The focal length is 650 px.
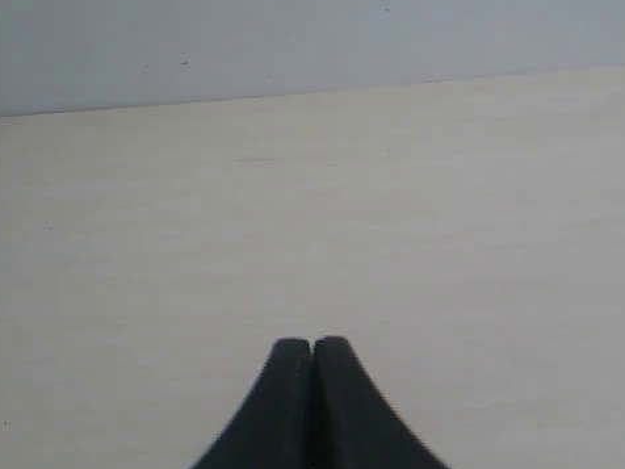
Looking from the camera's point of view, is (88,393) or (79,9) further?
(79,9)

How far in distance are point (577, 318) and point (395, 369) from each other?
0.113 metres

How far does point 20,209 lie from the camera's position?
20.56 inches

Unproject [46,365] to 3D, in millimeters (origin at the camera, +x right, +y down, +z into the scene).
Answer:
(-153, 75, 377)

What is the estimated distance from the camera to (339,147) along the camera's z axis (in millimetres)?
573

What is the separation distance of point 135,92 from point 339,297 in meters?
0.379

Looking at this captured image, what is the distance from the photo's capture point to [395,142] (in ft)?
1.877

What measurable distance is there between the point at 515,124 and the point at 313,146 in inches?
7.27

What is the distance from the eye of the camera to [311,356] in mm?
108

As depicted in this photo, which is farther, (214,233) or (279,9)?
(279,9)

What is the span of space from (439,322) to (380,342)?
0.038 metres

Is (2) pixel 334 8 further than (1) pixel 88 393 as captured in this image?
Yes

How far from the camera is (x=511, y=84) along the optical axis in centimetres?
66.1

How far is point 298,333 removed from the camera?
0.384m

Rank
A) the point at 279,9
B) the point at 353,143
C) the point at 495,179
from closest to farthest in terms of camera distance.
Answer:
1. the point at 495,179
2. the point at 353,143
3. the point at 279,9

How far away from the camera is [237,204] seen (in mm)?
508

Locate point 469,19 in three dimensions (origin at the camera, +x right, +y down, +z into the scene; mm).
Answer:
(155, -214, 638)

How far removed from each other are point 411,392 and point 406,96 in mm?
382

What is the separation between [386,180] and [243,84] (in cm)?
22.7

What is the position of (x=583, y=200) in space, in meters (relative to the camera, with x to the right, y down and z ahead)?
(0.199, -0.025, 0.481)

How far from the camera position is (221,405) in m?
0.345

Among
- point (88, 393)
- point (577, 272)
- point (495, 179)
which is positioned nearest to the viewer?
point (88, 393)

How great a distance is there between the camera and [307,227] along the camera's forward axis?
0.474 metres
